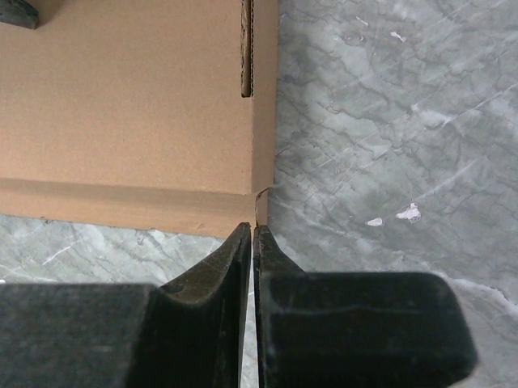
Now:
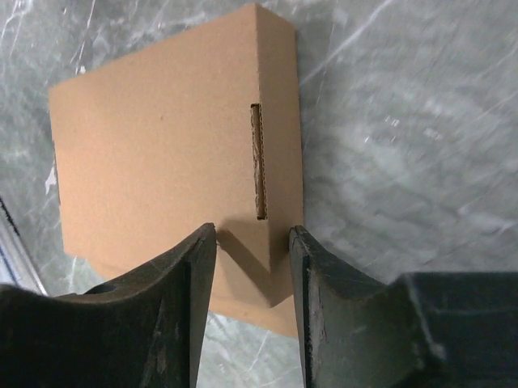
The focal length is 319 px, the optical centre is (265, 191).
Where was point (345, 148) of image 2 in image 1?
[314, 46]
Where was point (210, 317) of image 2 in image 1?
[144, 236]
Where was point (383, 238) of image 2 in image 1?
[342, 135]
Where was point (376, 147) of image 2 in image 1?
[345, 46]
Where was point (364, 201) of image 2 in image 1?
[328, 100]
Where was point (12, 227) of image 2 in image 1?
out of view
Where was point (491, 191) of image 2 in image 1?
[440, 89]
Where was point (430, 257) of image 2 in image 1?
[383, 151]
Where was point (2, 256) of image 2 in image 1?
out of view
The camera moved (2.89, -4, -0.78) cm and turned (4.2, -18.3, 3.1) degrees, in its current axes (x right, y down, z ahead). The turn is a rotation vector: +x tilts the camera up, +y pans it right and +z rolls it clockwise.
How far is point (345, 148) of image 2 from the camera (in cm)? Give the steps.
Same point in image 1: (314, 46)
Lens distortion: small
Without the rotation = (314, 46) rotated by (-4.2, 18.3, -3.1) degrees = (416, 55)
Disparity in y = 55 − 148 = -93 px
Pixels from centre = 55 − 191 = -136 px
Depth = (focal length × move down − pixels from centre × move ahead) ÷ disparity = (319 × (-4) − (-136) × (-0.78)) ÷ (-93) = (-1276 − 106.08) ÷ (-93) = -1382.08 ÷ (-93) = 14.9 cm
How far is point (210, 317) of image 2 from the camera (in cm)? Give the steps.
Same point in image 1: (144, 236)
Lens distortion: small
Without the rotation = (144, 236) rotated by (-4.2, 18.3, -3.1) degrees = (253, 260)
Disparity in y = 260 − 317 = -57 px
Pixels from centre = 260 − 191 = 69 px
Depth = (focal length × move down − pixels from centre × move ahead) ÷ disparity = (319 × (-4) − 69 × (-0.78)) ÷ (-57) = (-1276 − (-53.82)) ÷ (-57) = -1222.18 ÷ (-57) = 21.4 cm
